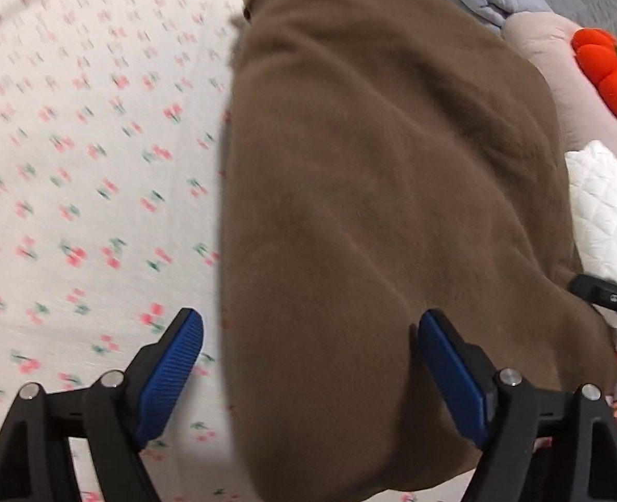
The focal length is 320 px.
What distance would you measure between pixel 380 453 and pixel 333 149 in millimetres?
133

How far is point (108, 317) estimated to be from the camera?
155mm

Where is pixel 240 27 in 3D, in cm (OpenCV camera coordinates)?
(-6.8, -21.7, 25.2)

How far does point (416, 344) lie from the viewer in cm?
11.9

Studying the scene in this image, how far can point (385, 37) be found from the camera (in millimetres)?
162

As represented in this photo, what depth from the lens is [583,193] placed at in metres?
0.376

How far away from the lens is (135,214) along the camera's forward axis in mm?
178

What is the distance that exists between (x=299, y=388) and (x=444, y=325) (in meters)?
0.057

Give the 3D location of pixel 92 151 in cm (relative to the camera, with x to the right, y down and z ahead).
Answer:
(-14.8, -6.6, 17.5)

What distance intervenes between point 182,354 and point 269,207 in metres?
0.070

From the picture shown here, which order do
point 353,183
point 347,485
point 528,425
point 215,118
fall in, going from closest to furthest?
point 528,425 < point 347,485 < point 353,183 < point 215,118

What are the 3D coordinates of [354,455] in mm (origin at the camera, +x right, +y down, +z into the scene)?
(17, 78, 103)

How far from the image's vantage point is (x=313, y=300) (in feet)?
0.389

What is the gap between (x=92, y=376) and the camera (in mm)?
140

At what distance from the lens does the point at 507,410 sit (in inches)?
2.34

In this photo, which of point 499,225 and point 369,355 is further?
point 499,225

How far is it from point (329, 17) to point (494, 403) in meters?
0.212

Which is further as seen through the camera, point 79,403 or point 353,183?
point 353,183

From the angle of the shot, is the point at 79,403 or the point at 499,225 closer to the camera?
the point at 79,403

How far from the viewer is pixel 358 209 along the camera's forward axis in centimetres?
13.7

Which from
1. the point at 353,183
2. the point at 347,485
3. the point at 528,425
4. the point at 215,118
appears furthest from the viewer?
the point at 215,118

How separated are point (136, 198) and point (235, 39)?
7.04 inches

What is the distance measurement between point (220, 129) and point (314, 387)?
0.610ft
